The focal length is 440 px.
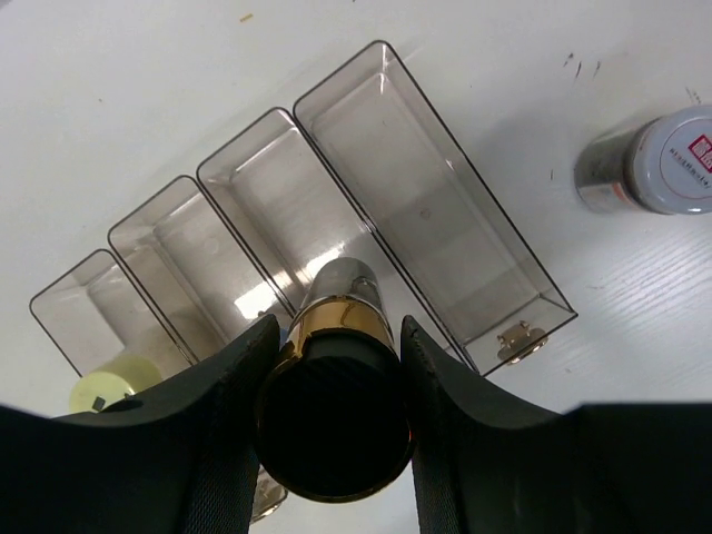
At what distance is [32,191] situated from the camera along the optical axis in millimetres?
368

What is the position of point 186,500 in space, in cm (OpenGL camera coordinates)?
(-2.8, -3.8, -7.1)

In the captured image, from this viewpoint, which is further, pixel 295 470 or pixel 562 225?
pixel 562 225

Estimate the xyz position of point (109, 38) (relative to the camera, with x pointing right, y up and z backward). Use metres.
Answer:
(-0.199, 0.187, -0.348)

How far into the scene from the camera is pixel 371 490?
0.362ft

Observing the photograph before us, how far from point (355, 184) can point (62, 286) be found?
243 millimetres

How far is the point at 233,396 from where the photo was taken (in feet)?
0.309

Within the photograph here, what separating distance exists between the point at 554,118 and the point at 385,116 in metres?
0.131

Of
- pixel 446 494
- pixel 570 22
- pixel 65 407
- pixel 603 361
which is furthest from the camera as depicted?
pixel 65 407

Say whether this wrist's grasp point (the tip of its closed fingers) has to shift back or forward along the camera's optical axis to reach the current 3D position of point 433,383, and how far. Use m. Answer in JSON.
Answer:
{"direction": "back", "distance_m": 0.061}

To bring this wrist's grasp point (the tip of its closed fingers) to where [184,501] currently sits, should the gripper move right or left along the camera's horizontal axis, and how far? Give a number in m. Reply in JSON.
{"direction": "left", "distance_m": 0.022}

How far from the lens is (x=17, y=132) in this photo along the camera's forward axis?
0.363m

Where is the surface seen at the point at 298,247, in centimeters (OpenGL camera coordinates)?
(-4.7, 1.9, -36.1)

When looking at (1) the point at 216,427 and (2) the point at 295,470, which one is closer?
(1) the point at 216,427

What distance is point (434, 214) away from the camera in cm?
35.1

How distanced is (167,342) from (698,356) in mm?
422

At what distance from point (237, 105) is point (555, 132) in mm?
252

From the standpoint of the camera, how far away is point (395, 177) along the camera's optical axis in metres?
0.349

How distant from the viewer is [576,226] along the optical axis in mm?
346

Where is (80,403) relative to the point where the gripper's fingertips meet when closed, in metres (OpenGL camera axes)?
(-0.167, -0.066, -0.122)

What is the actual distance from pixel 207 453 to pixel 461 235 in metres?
0.301

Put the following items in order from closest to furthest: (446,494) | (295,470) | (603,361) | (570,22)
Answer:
(446,494) < (295,470) < (570,22) < (603,361)

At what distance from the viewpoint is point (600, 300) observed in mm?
352

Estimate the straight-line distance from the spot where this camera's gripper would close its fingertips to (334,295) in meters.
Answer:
0.009

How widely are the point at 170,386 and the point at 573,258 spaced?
0.338m

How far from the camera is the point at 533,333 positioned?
1.062 ft

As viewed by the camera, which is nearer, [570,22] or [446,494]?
[446,494]
